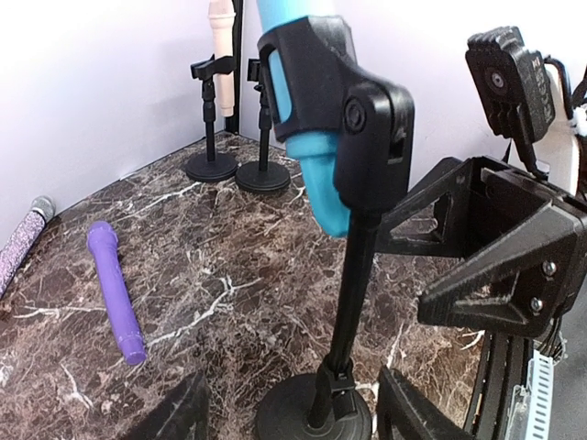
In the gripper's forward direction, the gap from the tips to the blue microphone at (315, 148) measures 0.05 m.
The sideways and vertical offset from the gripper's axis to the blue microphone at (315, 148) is 0.01 m to the right and 0.07 m up.
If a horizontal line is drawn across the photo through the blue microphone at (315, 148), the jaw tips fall below it.
